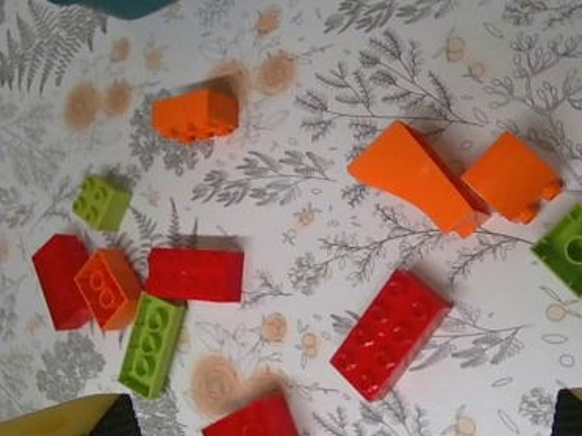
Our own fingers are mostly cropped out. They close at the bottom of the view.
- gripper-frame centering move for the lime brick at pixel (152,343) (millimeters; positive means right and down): [-121, 189]
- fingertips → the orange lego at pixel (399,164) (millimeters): 225
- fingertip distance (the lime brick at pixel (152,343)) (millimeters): 335
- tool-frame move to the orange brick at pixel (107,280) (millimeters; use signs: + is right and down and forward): [-157, 162, 281]
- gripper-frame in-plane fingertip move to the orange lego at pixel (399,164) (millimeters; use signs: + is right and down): [31, 50]
